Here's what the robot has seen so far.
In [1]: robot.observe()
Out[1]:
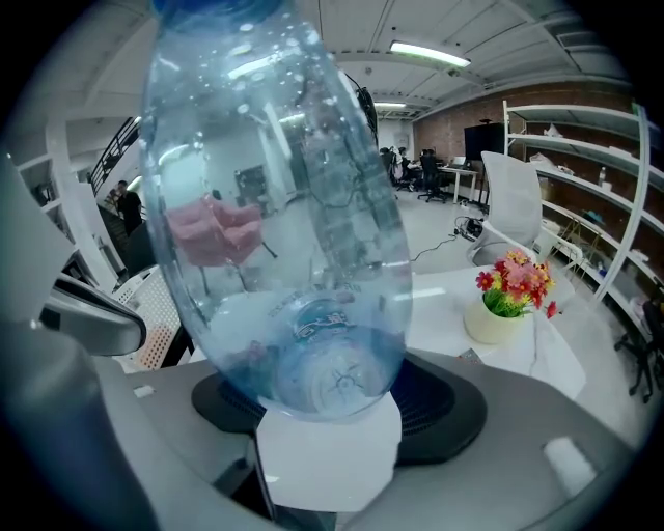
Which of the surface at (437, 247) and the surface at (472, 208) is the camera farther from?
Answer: The surface at (472, 208)
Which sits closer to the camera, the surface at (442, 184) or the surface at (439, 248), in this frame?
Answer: The surface at (439, 248)
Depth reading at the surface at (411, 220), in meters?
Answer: About 2.10 m
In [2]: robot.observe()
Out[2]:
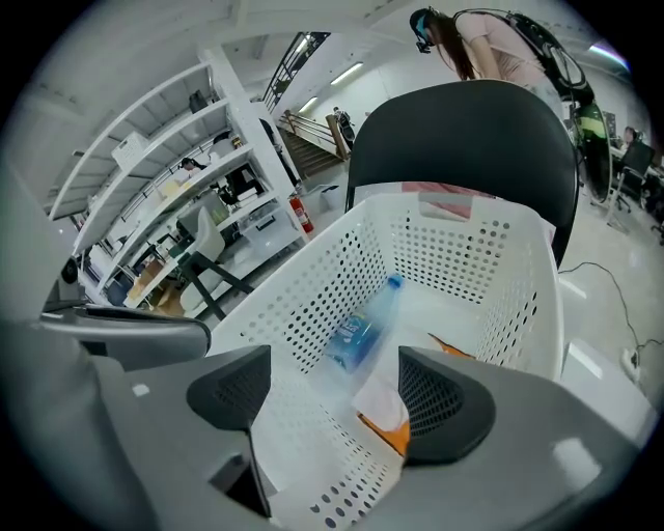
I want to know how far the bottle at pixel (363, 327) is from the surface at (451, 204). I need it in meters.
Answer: About 0.24 m
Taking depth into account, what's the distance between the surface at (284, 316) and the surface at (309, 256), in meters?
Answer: About 0.09 m
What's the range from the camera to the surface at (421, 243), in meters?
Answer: About 0.26 m
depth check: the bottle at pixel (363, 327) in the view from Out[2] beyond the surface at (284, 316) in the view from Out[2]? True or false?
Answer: True
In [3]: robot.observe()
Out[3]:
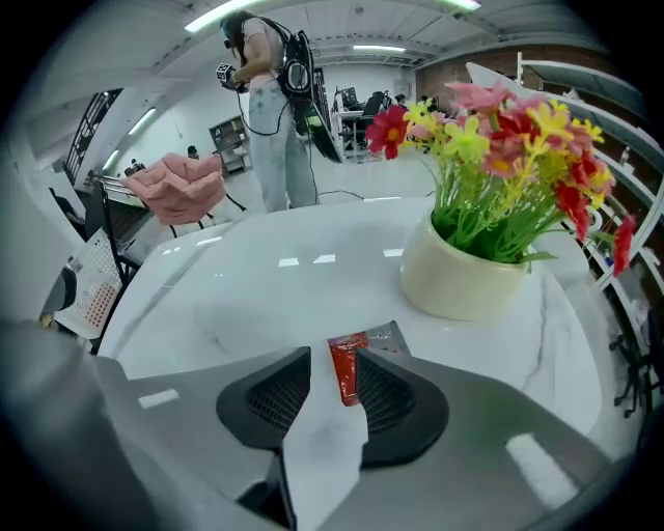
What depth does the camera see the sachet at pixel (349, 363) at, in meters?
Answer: About 0.12 m
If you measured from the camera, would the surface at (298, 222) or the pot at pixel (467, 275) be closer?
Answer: The pot at pixel (467, 275)
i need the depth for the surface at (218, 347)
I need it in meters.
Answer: About 0.15 m
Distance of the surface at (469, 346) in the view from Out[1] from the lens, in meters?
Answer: About 0.25 m
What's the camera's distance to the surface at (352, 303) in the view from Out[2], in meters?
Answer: About 0.30 m
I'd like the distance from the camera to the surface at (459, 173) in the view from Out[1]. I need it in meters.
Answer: About 2.48 m
